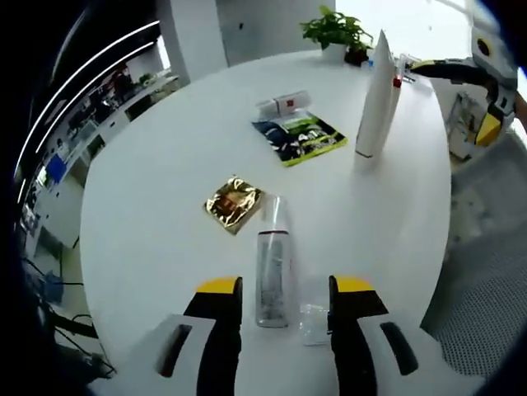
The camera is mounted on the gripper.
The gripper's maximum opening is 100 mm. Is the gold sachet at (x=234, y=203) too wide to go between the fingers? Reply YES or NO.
NO
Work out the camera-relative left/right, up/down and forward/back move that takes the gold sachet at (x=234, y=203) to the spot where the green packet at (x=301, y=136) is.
right by 91 mm; up by 108 mm; forward by 59 mm
